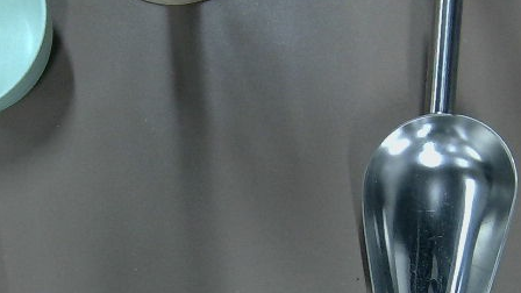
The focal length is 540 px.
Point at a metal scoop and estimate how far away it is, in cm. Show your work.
Position in the image: (439, 234)
Opposite edges: (377, 148), (508, 148)
Apparent span = 508 - 377 = 131 px
True span: about 7.9 cm
Distance = focal length * true span / apparent span = 540 * 7.9 / 131 = 32.6 cm
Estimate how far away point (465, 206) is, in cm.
34.7
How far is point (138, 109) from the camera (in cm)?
40.8
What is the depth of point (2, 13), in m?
0.41
